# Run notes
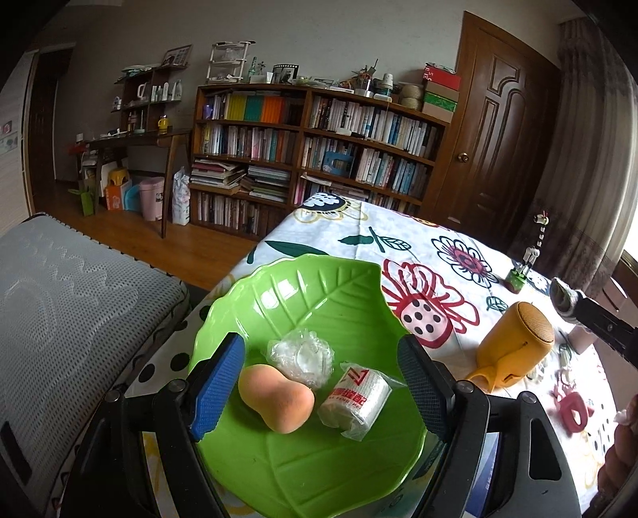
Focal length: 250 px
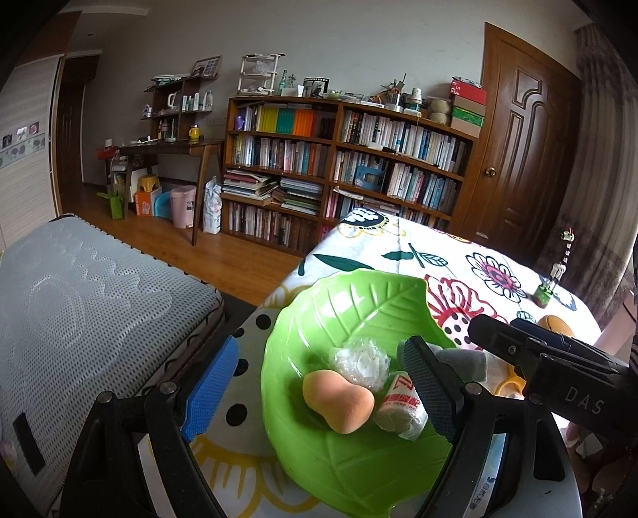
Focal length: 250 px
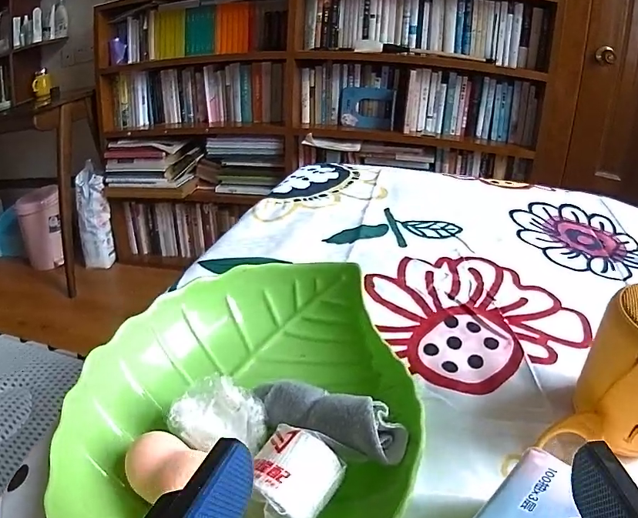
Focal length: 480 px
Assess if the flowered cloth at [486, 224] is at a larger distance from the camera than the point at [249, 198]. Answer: No.
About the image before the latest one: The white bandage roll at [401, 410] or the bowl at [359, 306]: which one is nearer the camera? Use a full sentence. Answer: Of the white bandage roll at [401, 410] and the bowl at [359, 306], the camera is closer to the white bandage roll.
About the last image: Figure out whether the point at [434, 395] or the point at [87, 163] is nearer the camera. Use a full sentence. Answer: Out of the point at [87, 163] and the point at [434, 395], closest to the camera is the point at [434, 395].
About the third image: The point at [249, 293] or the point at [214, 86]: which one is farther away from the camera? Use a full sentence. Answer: Between the point at [214, 86] and the point at [249, 293], the one that lies farther from the camera is the point at [214, 86].
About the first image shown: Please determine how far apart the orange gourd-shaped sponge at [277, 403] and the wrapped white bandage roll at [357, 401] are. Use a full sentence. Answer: Measured point to point, the orange gourd-shaped sponge at [277, 403] and the wrapped white bandage roll at [357, 401] are 50 mm apart.
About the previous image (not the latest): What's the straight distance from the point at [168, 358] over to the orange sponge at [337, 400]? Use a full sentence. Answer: The real-world distance between the point at [168, 358] and the orange sponge at [337, 400] is approximately 544 mm.
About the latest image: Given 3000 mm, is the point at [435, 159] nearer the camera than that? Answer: Yes.
